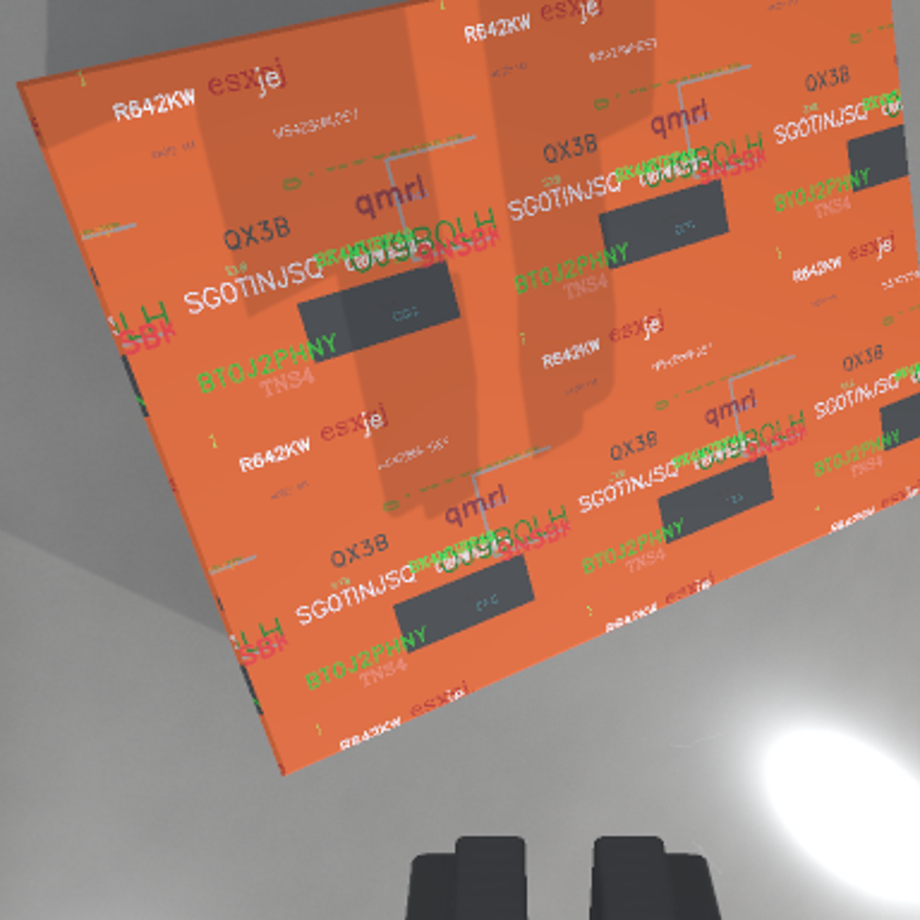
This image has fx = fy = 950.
In the wrist camera view, aligning the jaws with pixel [444, 286] takes a move of 1.6 cm to the left and 6.7 cm up.
Relative to the jaws and in their own frame, the box at [499, 319] is 0.8 cm to the left, 6.1 cm up and 5.5 cm forward.
The forward offset of pixel [444, 286] from the gripper's fingertips along the gripper's pointing direction is 5.3 cm.
The in-plane displacement between the gripper axis and pixel [44, 259] amounts to 9.2 cm to the left and 6.4 cm up.
